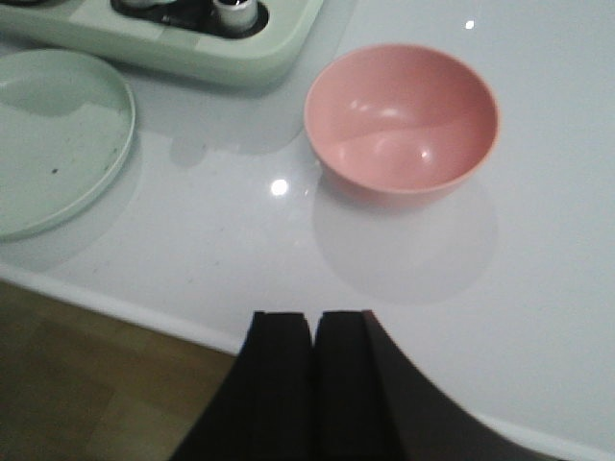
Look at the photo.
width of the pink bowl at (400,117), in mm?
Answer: 131
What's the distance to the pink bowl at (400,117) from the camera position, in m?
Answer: 0.37
